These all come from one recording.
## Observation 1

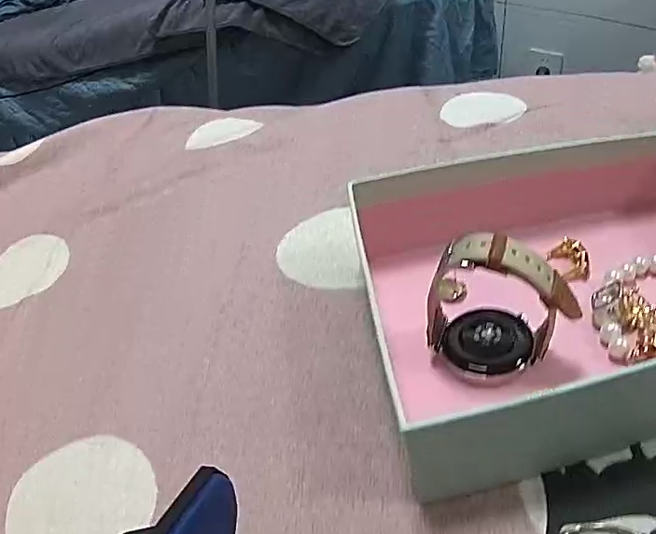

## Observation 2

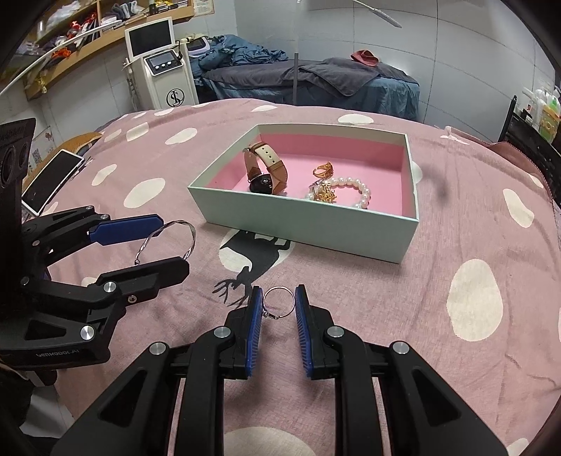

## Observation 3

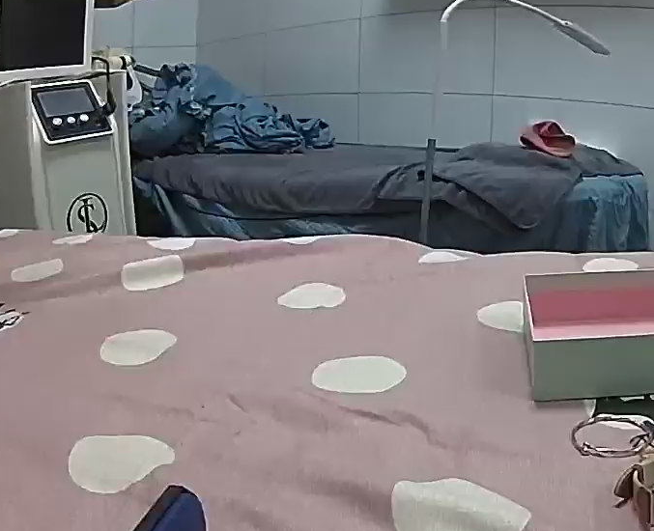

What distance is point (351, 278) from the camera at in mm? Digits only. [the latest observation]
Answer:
665
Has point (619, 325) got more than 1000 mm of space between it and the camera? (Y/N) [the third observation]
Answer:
N
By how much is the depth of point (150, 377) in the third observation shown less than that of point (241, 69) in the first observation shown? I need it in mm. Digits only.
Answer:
409
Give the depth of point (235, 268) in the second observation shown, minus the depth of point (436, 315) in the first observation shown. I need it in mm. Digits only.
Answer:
-58
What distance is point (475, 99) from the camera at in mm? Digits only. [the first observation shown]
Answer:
445
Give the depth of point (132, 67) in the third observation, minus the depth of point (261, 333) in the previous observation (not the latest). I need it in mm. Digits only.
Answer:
2349
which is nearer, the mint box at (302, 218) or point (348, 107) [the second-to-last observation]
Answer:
mint box at (302, 218)
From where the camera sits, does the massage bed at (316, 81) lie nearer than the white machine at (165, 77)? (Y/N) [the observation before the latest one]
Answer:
Y
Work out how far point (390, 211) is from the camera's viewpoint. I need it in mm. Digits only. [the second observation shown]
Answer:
191
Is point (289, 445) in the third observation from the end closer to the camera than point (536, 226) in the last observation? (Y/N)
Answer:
Y
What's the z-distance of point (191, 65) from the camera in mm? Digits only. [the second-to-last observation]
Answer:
1315
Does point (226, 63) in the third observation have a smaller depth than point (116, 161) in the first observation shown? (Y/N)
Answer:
N
